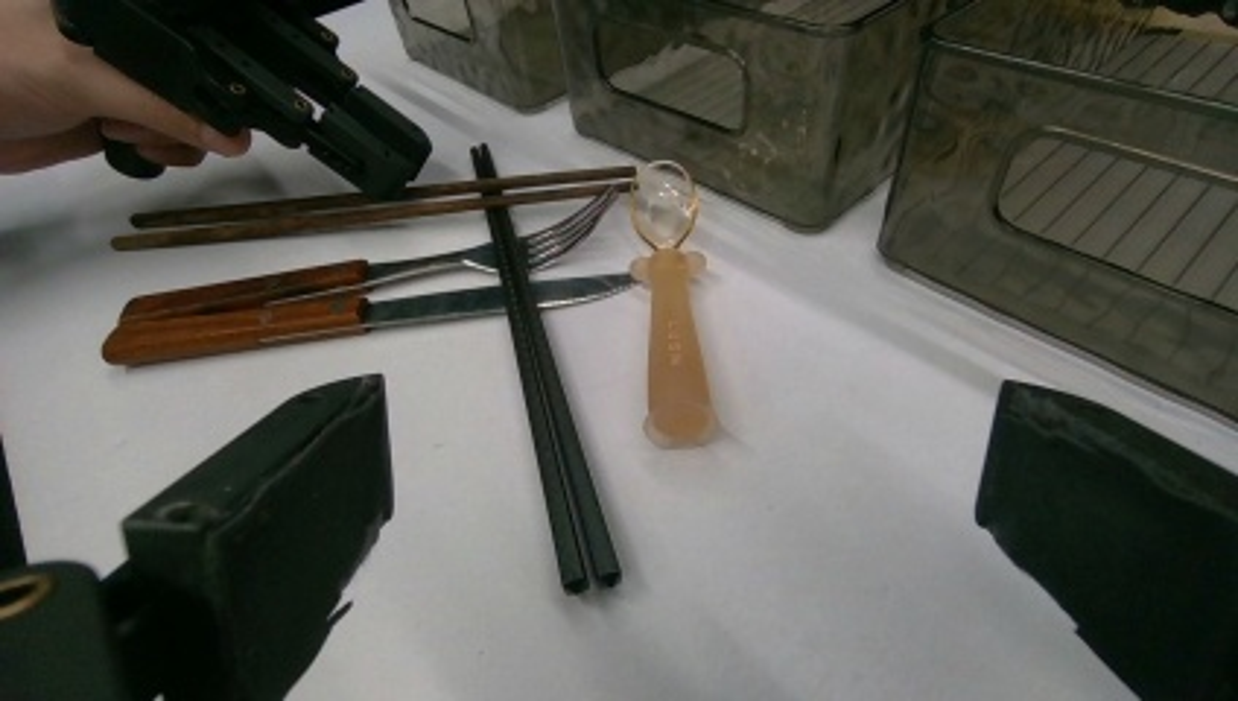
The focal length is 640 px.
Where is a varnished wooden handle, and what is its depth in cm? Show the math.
Position in the image: (188, 337)
Opposite edges: (102, 347), (363, 317)
Span in pixels = √((363 − 102)² + (347 − 317)²) = 263 px
Actual span ≈ 10.1 cm
Distance from the camera = focal length × actual span ÷ span in pixels = 640 × 10.1 ÷ 263 = 24.6 cm
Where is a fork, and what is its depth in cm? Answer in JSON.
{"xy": [354, 276], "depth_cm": 24.7}
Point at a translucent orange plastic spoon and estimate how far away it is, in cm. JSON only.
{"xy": [681, 422], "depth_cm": 18.1}
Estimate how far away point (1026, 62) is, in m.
0.157
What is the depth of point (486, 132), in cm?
33.8
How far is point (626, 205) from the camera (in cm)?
27.3
